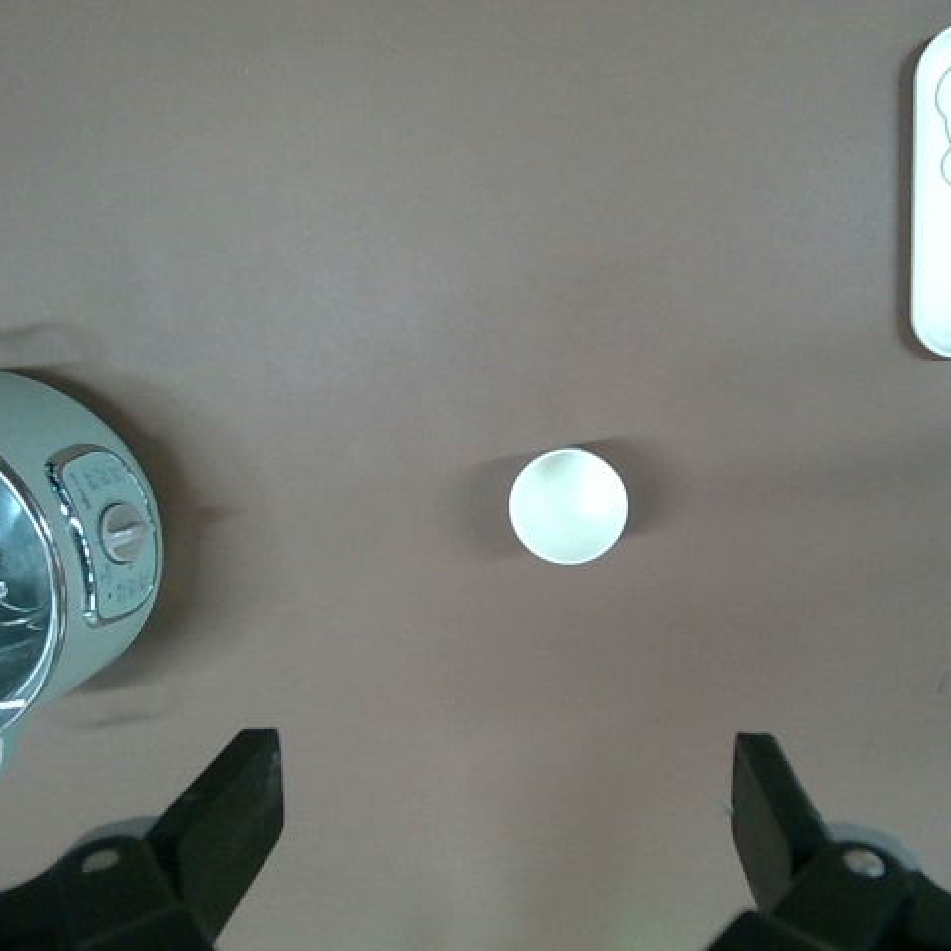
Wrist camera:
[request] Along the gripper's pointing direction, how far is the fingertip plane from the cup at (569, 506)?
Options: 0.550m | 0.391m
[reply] 0.391m
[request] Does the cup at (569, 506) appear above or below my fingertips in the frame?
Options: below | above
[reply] above
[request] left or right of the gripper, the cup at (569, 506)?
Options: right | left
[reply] right
